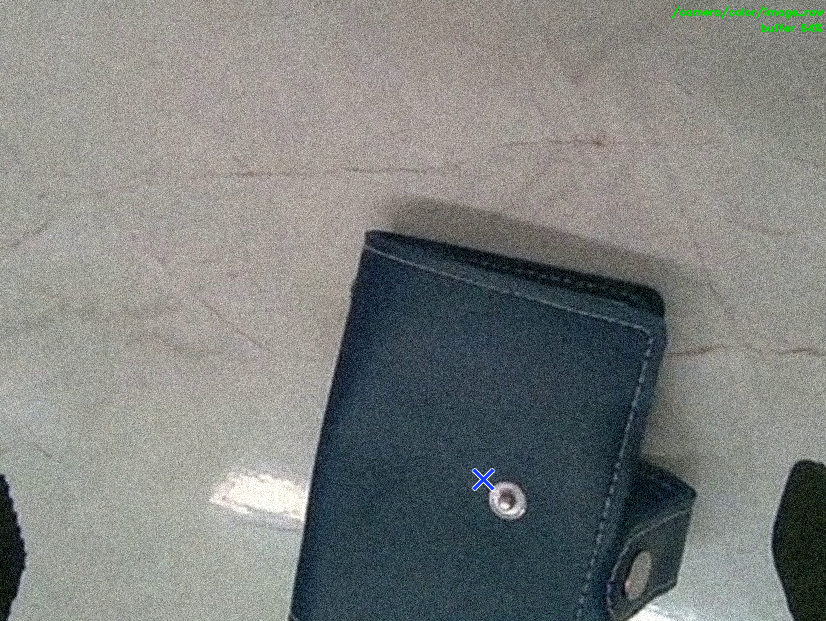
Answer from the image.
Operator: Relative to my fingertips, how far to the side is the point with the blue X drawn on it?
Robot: right: 21 millimetres
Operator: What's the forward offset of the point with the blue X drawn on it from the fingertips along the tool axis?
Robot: approx. 85 millimetres
